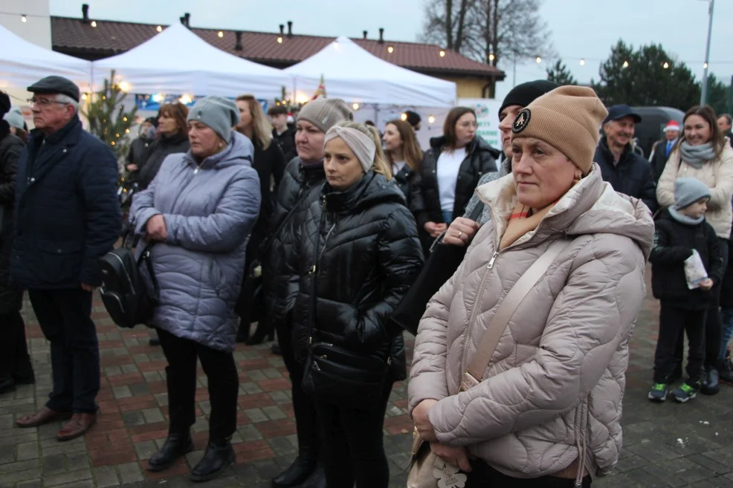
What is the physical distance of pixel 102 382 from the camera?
5.07 meters

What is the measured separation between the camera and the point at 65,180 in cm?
393

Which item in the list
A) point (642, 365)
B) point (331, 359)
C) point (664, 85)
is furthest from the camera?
point (664, 85)

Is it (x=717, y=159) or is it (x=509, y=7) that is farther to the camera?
(x=509, y=7)

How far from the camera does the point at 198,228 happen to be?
342 cm

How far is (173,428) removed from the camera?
381 cm

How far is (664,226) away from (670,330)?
0.82 m

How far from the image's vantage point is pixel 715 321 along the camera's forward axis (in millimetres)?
5184

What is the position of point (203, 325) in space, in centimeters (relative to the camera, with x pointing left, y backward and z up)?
(87, -348, -44)

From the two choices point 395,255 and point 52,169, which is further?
point 52,169

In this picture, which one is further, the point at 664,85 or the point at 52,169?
the point at 664,85

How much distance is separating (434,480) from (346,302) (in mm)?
1060

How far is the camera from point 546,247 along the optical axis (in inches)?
73.2

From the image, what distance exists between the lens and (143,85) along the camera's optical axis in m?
10.0

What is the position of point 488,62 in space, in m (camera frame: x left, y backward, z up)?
(-7.55, -40.19, 11.25)

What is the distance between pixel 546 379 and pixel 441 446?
1.38ft

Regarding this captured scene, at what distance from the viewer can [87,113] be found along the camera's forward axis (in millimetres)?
9344

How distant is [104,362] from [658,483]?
4.33 meters

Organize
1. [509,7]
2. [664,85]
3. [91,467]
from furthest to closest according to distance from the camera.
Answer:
[509,7] > [664,85] > [91,467]

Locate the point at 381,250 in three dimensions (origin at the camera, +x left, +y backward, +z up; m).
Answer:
(-0.07, -2.90, -0.03)

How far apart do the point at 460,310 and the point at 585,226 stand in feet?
1.46

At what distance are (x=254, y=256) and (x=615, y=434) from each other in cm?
439

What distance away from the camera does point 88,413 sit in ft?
13.8
